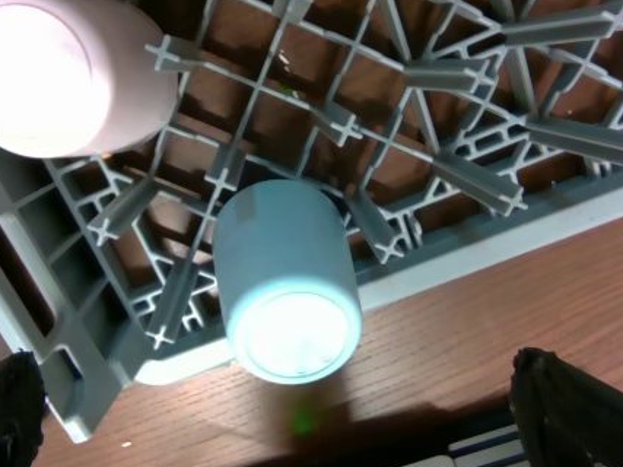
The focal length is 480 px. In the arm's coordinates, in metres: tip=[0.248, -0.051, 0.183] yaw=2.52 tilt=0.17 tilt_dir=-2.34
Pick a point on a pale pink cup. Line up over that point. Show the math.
Pale pink cup: at (62, 91)
Spot straight below the gripper: (262, 224)
Gap right in the picture: about -0.069 m
Gap up in the picture: about 0.058 m
Picture right, in the arm's axes = (cos(yaw), sin(yaw)) = (cos(2.52), sin(2.52)) = (-0.813, 0.582)
Picture up, in the arm's axes = (-sin(yaw), cos(yaw)) = (-0.582, -0.813)
Move = gap right * picture right + gap up * picture up = -0.069 * (-0.813, 0.582) + 0.058 * (-0.582, -0.813) = (0.022, -0.087) m
New position = tip + move = (0.248, -0.051) + (0.022, -0.087) = (0.270, -0.138) m
Distance to move = sqrt(0.022^2 + (-0.087)^2) = 0.090 m
Lined up already (within 0.02 m)? 0.090 >= 0.02, so no
